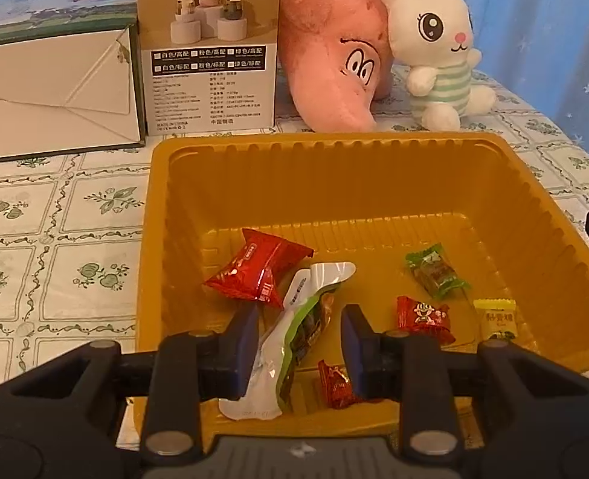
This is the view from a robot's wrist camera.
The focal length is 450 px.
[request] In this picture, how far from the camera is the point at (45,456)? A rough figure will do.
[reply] 0.05 meters.
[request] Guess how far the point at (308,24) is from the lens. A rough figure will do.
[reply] 0.42 meters.
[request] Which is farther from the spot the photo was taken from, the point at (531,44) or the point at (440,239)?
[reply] The point at (531,44).
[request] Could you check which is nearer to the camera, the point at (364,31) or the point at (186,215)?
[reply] The point at (186,215).
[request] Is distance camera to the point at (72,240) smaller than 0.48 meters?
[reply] Yes.
